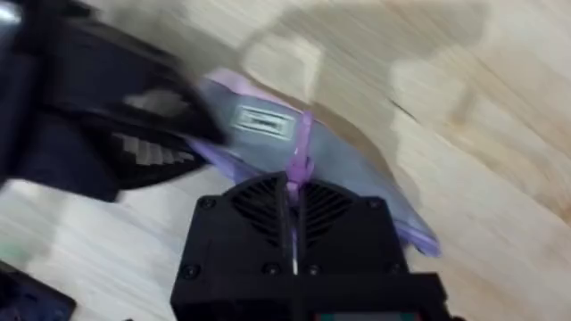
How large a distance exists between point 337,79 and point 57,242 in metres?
0.339

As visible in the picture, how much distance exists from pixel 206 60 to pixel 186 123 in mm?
111

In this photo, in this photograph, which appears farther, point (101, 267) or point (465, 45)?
point (101, 267)

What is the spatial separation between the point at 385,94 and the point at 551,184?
17.4 cm

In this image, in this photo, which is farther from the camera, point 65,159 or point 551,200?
point 551,200

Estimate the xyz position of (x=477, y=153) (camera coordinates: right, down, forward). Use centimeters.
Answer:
(16.7, -0.2, 29.0)

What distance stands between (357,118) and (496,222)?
0.556 feet

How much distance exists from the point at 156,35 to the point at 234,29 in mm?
67

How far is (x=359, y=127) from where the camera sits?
29.0 cm

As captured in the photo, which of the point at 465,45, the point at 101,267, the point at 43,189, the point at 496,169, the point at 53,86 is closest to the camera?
the point at 53,86

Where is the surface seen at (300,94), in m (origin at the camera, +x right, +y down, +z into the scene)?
(0.009, -0.053, 0.283)

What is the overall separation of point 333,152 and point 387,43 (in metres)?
0.108

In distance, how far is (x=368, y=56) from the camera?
0.270 m

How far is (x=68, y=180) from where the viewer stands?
0.167 metres

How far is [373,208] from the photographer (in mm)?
157

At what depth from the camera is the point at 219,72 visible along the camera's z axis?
10.89 inches

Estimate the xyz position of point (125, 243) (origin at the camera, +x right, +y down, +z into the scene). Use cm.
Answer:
(-17.4, 9.4, 34.6)

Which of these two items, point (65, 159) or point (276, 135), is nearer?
point (65, 159)

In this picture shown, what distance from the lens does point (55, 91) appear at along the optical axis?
15.1 centimetres

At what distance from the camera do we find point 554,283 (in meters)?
0.327

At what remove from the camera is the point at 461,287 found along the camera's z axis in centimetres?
33.6

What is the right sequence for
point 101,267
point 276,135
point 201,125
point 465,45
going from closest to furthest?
1. point 201,125
2. point 276,135
3. point 465,45
4. point 101,267

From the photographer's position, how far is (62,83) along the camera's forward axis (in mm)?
151
